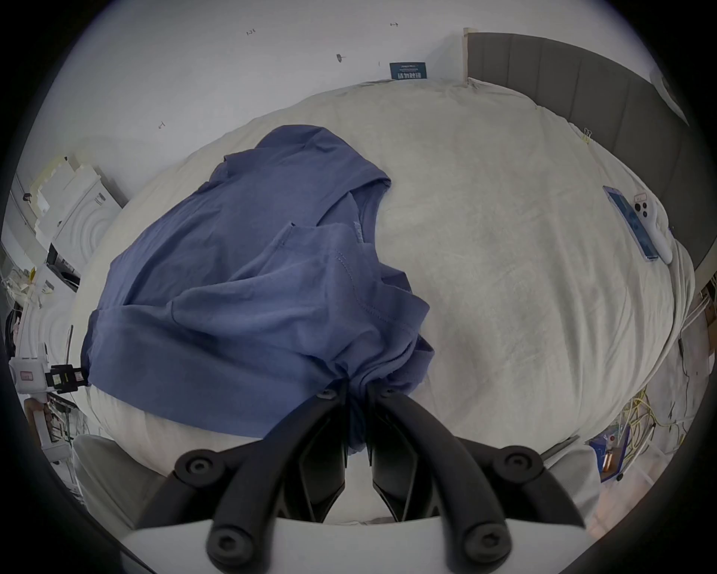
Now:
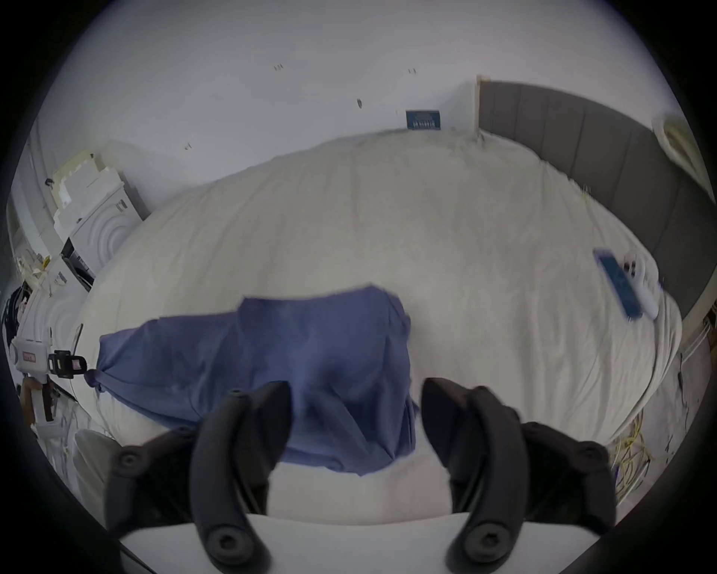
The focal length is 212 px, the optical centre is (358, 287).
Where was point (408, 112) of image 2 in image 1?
[392, 64]
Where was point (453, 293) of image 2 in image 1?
[463, 210]
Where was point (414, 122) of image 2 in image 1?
[398, 73]
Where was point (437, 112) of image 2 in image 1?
[423, 64]
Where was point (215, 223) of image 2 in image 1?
[190, 185]
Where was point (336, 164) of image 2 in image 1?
[317, 112]
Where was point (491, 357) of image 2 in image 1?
[521, 279]
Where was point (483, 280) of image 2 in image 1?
[495, 198]
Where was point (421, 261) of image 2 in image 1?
[421, 180]
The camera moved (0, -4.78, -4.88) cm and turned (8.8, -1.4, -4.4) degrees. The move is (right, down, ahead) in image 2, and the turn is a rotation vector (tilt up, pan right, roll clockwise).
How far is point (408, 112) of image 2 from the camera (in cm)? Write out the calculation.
Match in image 1: (392, 64)
Lens distortion: too large to triangulate
Depth by eye ~ 80.8 cm
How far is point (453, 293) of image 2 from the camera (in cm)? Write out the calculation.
Match in image 1: (463, 210)
Lens distortion: too large to triangulate
Depth by eye ~ 24.4 cm
